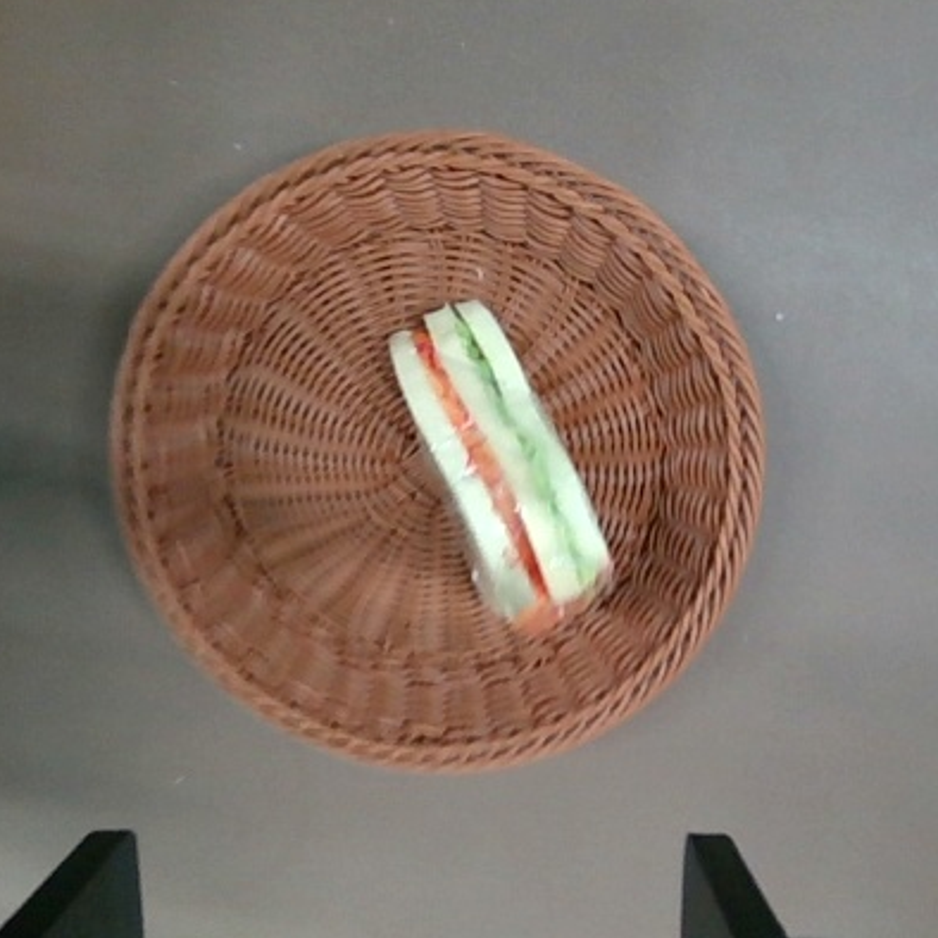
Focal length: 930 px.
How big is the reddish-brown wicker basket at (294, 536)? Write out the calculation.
Real size ≈ 29.2 cm
Edge pixels: (113, 451), (760, 451)
Size in pixels = 760 - 113 = 647 px
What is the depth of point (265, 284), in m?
0.428
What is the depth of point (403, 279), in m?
0.430
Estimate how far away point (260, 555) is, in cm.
47.5
